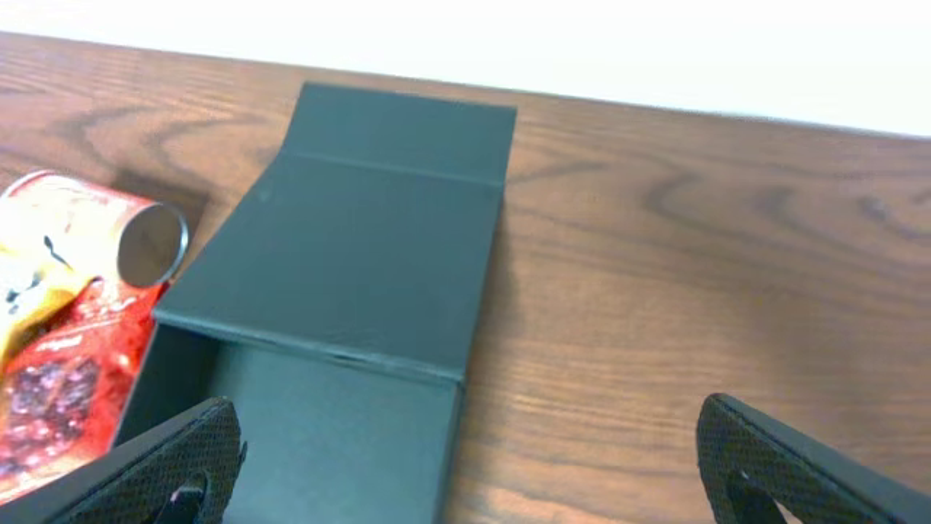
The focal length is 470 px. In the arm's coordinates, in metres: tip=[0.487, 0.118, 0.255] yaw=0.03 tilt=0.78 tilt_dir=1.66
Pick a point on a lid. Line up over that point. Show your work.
Lid: at (364, 249)
Going straight down, the gripper lands at: (482, 432)
Offset right in the image ~ -0.082 m
Offset up in the image ~ 0.123 m
Image right, in the arm's axes = (cos(yaw), sin(yaw)) = (cos(0.03), sin(0.03)) = (1.000, 0.030)
Image up, in the arm's axes = (-sin(yaw), cos(yaw)) = (-0.030, 1.000)
Move = offset right * image right + offset up * image up = -0.082 * (1.000, 0.030) + 0.123 * (-0.030, 1.000) = (-0.086, 0.121) m
New position = tip + move = (0.487, 0.118) + (-0.086, 0.121) = (0.401, 0.239) m
Length of the move = sqrt((-0.086)**2 + 0.121**2) = 0.148 m
Lined up before the move (within 0.02 m)? 0.148 >= 0.02, so no
